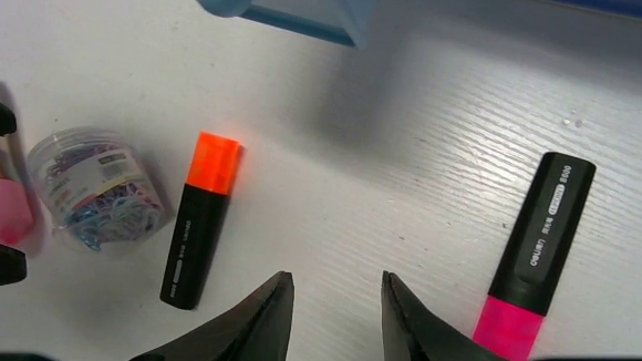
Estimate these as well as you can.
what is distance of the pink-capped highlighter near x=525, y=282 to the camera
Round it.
20 centimeters.
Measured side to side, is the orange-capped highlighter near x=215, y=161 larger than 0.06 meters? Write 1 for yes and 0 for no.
0
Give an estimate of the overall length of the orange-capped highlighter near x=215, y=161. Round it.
10 centimeters.
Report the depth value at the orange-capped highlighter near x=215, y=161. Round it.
25 centimeters.
